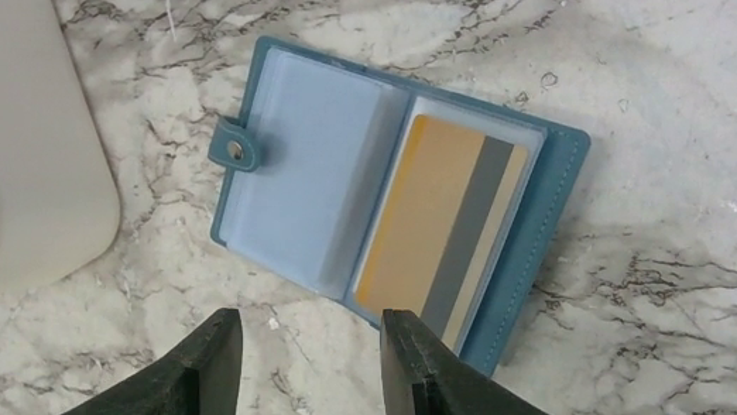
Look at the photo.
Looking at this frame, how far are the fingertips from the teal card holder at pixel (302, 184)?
13.1 centimeters.
